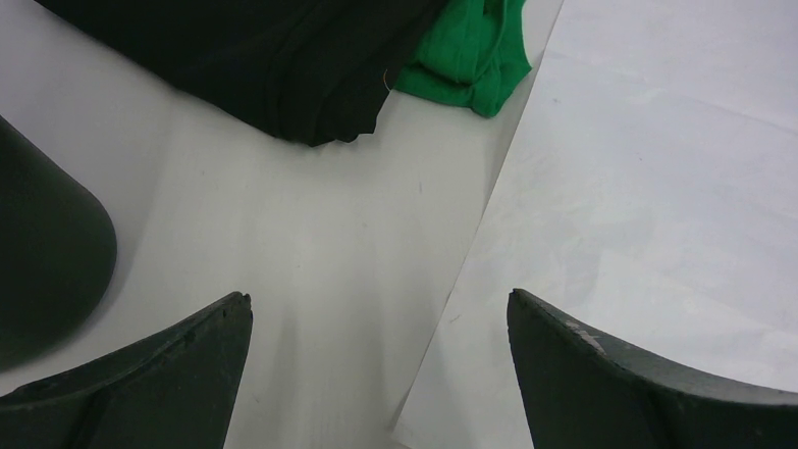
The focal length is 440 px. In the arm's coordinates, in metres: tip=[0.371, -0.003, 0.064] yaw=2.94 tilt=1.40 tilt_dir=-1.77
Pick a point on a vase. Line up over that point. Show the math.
Vase: pixel (16, 255)
Where the gripper would land: (378, 347)
Gap right in the picture ≈ -0.126 m
Gap up in the picture ≈ 0.015 m
Picture right, in the arm's axes = (cos(yaw), sin(yaw)) = (cos(2.94), sin(2.94)) = (-0.980, 0.200)
Picture up, in the arm's axes = (-sin(yaw), cos(yaw)) = (-0.200, -0.980)
Move = gap right × picture right + gap up × picture up = -0.126 × (-0.980, 0.200) + 0.015 × (-0.200, -0.980) = (0.120, -0.040) m
New position = tip + move = (0.371, -0.003) + (0.120, -0.040) = (0.491, -0.043) m
Distance to move = √(0.120² + (-0.040)²) = 0.126 m
Lined up to begin with (within 0.02 m)? 0.126 ≥ 0.02, so no
